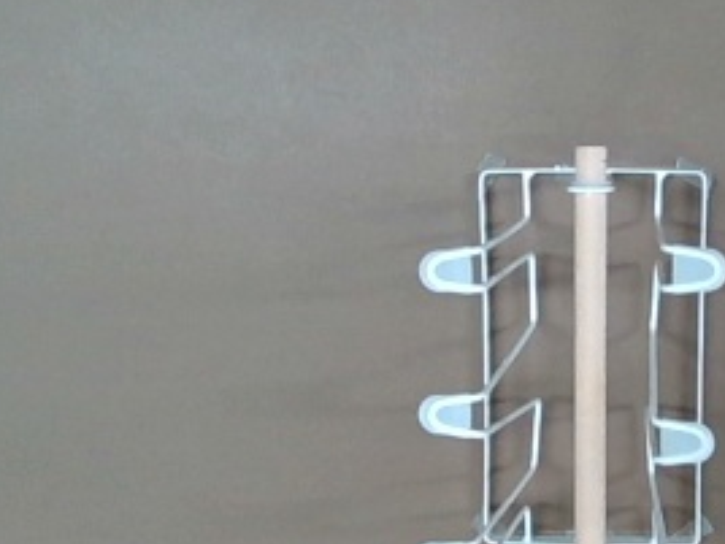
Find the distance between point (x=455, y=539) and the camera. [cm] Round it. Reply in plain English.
Somewhere near 65 cm.
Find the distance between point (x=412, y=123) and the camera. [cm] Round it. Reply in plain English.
Somewhere near 63 cm.
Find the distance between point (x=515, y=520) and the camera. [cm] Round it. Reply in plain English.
Somewhere near 63 cm.
